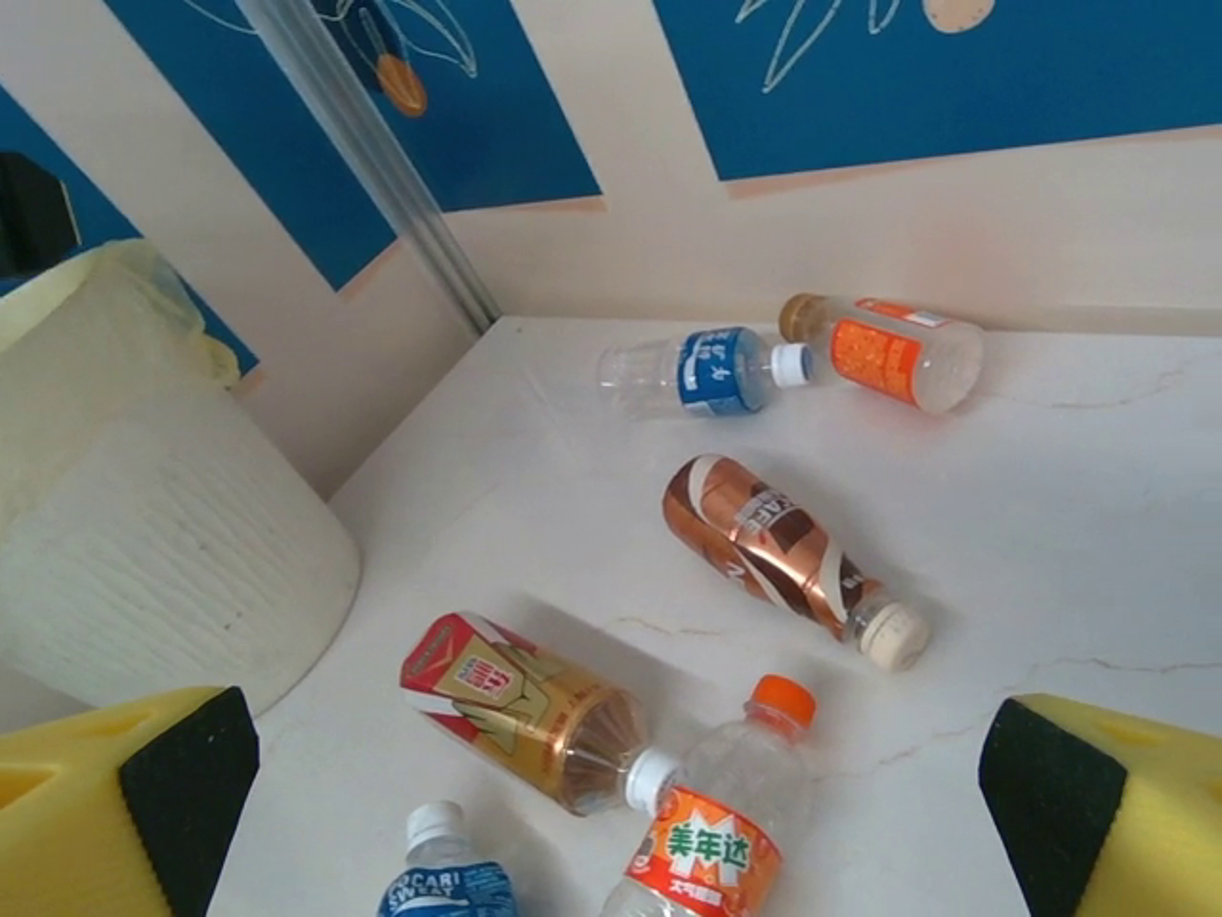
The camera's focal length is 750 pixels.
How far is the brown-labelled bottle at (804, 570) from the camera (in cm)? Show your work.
Actual size ≈ 16.6 cm
Edges: (672, 478), (922, 652)
Size in the image = √((922 - 672)² + (652 - 478)²) = 305 px
Distance = focal length · actual size / size in the image = 750 · 16.6 / 305 = 40.8 cm
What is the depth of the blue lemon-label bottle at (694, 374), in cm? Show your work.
Actual size ≈ 16.3 cm
Edges: (600, 384), (811, 363)
Size in the image = √((811 - 600)² + (384 - 363)²) = 212 px
Distance = focal length · actual size / size in the image = 750 · 16.3 / 212 = 57.7 cm
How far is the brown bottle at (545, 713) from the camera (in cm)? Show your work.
Actual size ≈ 6.2 cm
Edges: (509, 769), (577, 665)
Size in the image = √((577 - 509)² + (769 - 665)²) = 124 px
Distance = focal length · actual size / size in the image = 750 · 6.2 / 124 = 37.5 cm
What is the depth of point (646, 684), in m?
0.437
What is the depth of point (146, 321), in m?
0.474
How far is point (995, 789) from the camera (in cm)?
9.2
